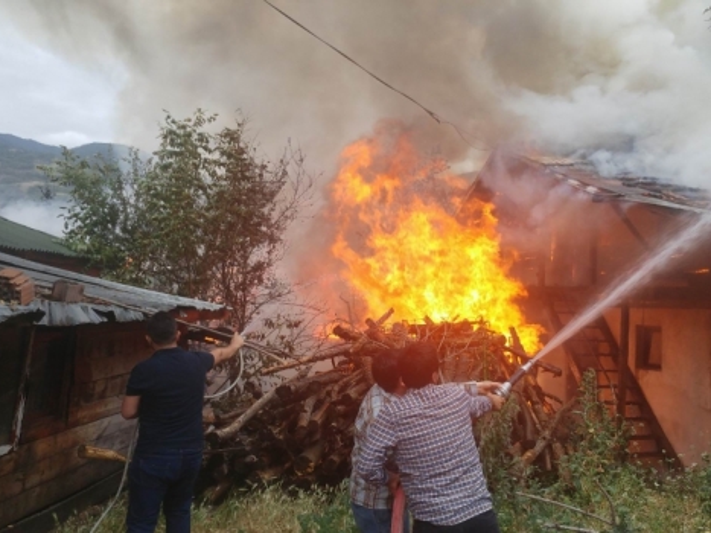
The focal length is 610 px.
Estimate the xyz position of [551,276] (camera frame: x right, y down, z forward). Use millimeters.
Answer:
(4452, 222, 13586)

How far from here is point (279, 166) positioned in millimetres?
13111

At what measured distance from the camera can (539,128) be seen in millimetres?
15995

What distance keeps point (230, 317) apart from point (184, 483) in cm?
801

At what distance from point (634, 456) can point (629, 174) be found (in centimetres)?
573

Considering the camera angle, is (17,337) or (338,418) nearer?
(17,337)

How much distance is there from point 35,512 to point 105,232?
9118 millimetres

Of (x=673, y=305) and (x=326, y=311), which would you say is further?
(x=326, y=311)

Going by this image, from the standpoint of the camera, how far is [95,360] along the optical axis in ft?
25.5

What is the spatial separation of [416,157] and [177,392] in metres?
13.5

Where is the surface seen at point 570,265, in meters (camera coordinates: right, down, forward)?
(4.66, -0.02, 13.00)

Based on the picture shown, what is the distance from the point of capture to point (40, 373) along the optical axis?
22.5 ft

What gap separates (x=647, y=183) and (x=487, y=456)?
6887 mm

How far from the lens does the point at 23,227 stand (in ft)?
61.0

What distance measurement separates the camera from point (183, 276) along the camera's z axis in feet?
42.4

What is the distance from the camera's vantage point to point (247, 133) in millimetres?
13492

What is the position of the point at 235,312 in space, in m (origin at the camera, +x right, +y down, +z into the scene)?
(-2.51, 0.97, 12.91)

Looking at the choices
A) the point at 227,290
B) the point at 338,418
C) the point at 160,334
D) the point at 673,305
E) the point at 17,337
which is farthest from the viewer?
the point at 227,290

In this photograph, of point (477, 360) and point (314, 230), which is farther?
point (314, 230)

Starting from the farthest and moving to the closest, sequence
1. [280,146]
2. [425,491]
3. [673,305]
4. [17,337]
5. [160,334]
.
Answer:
[280,146] > [673,305] > [17,337] > [160,334] > [425,491]

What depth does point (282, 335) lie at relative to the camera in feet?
42.5

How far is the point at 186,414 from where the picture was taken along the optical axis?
4.80m

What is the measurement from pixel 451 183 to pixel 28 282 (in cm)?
1722
